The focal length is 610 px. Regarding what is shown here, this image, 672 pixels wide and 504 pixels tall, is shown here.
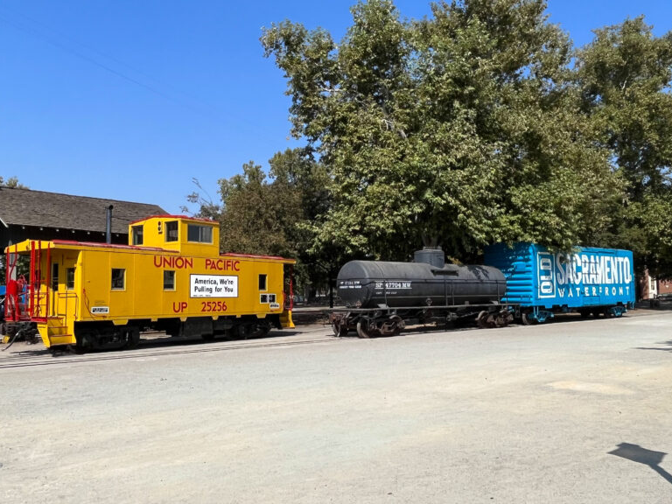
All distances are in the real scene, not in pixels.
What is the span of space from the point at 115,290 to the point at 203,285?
331 cm

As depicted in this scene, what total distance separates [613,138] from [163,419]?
4392 cm

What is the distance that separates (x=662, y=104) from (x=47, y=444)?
1716 inches

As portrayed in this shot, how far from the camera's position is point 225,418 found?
790 centimetres

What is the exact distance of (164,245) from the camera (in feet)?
65.6

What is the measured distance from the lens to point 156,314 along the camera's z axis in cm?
1871

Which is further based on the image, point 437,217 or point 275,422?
point 437,217

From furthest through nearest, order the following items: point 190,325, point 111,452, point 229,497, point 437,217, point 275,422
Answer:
point 437,217 → point 190,325 → point 275,422 → point 111,452 → point 229,497

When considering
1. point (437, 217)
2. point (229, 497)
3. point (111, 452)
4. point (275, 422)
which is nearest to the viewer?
point (229, 497)

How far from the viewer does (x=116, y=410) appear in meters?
8.48

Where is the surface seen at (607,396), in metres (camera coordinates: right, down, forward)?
(4.04, 2.16, 9.09)

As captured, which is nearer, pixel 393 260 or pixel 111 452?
pixel 111 452

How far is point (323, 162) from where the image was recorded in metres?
33.1

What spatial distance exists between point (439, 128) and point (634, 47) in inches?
969

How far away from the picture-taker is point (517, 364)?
12739 mm

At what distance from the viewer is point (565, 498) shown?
487 cm

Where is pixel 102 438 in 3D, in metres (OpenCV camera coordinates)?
(-2.68, 2.15, 6.95)

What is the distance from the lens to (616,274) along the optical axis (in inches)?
1347

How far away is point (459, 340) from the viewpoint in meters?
19.2

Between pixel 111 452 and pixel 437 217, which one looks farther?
pixel 437 217

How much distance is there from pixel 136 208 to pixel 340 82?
479 inches

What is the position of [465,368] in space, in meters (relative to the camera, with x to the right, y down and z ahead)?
(2.60, 2.35, 12.27)

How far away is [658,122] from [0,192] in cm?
3984
